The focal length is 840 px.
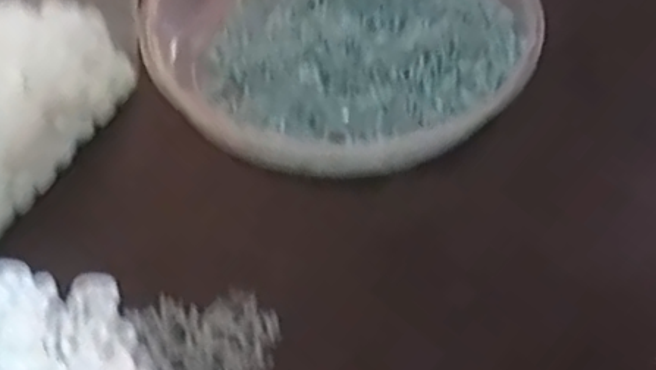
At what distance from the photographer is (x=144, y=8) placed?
1.578 ft

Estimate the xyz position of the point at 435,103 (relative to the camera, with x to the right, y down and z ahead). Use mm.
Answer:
(61, -47, 486)

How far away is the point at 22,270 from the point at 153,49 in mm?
146

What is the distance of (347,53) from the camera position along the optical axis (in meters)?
0.509

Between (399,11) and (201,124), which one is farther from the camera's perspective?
(399,11)

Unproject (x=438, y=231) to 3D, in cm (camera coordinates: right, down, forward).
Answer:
(6.3, 2.7, 48.8)

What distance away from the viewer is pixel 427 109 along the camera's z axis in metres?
0.485

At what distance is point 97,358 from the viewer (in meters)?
0.369

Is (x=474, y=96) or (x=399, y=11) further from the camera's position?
(x=399, y=11)

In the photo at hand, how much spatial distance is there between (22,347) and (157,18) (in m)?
0.208

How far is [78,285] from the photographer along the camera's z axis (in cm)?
40.2

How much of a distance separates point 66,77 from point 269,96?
4.61 inches

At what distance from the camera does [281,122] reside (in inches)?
18.99

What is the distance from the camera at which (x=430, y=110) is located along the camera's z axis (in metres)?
0.484

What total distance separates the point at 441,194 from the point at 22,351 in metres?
0.253

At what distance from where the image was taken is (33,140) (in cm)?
43.6

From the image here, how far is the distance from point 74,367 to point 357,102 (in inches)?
8.73

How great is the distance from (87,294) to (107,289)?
0.033 ft

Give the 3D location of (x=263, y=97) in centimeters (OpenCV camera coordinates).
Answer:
(-3.9, -5.2, 49.6)

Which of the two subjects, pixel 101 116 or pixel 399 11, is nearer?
pixel 101 116

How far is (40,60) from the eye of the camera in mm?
461
